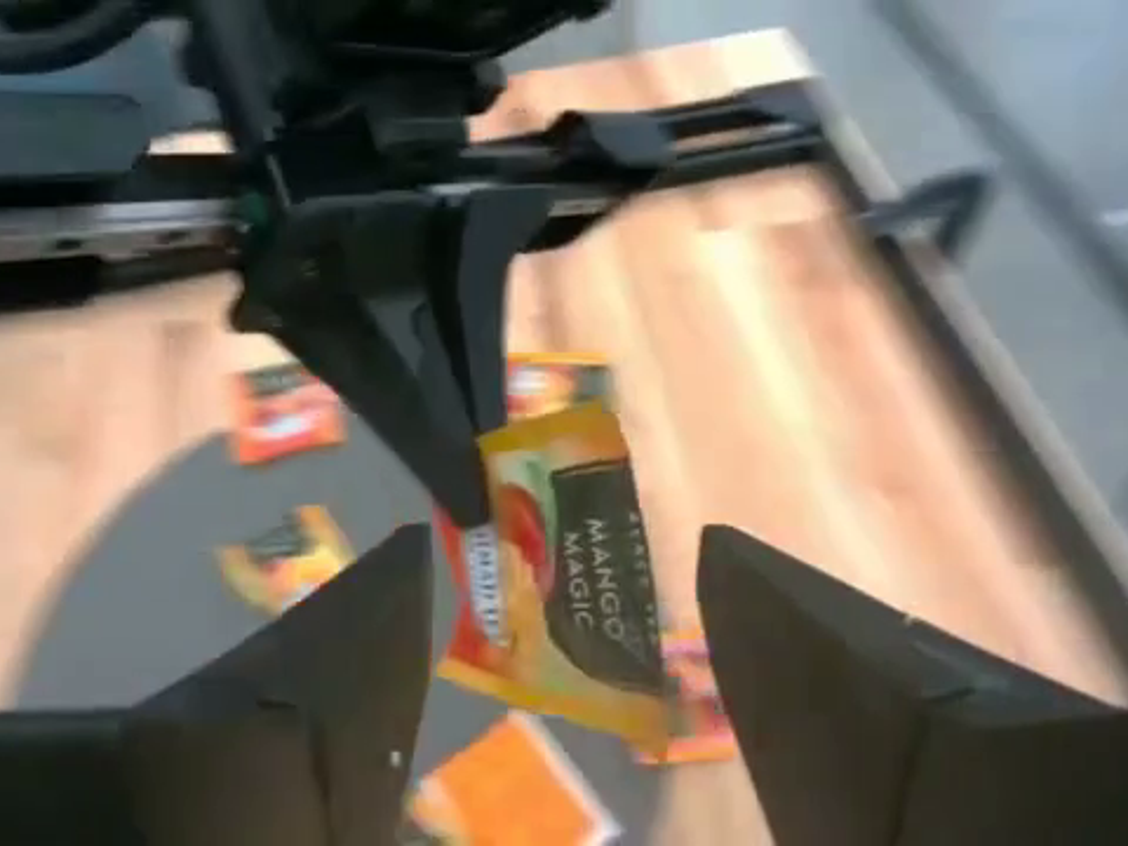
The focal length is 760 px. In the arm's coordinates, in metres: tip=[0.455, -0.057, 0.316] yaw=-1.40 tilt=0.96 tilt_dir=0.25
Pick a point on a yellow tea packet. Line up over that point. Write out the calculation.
Yellow tea packet: pixel (576, 576)
Where the gripper would land: (579, 664)
Offset right in the picture: about 0.000 m
Offset up in the picture: about 0.016 m
Picture right, in the arm's axes = (cos(yaw), sin(yaw)) = (cos(-1.40), sin(-1.40)) = (0.170, -0.985)
Picture up, in the arm's axes = (-sin(yaw), cos(yaw)) = (0.985, 0.170)
Move = offset right * picture right + offset up * picture up = 0.000 * (0.170, -0.985) + 0.016 * (0.985, 0.170) = (0.016, 0.003) m
Goal = tip + move = (0.455, -0.057) + (0.016, 0.003) = (0.471, -0.054) m
Distance to move = sqrt(0.016^2 + 0.003^2) = 0.016 m
Lined up already (within 0.02 m)? 0.016 < 0.02, so yes
